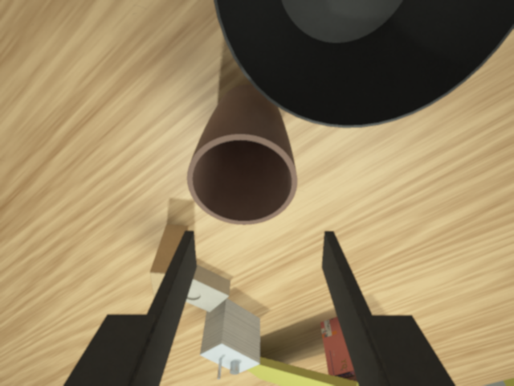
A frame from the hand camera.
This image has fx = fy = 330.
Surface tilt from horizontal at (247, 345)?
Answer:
approx. 90 degrees
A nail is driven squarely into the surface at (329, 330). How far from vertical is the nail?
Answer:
approx. 90 degrees
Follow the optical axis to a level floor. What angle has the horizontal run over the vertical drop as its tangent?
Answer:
approx. 37 degrees
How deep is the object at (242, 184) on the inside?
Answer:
approx. 4.1 inches
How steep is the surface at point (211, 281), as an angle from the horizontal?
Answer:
approx. 90 degrees
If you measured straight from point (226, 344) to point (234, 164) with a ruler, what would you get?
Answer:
approx. 10.1 inches
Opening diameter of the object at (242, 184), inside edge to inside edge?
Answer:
approx. 2.5 inches
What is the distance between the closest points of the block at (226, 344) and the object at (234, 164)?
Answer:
approx. 9.6 inches
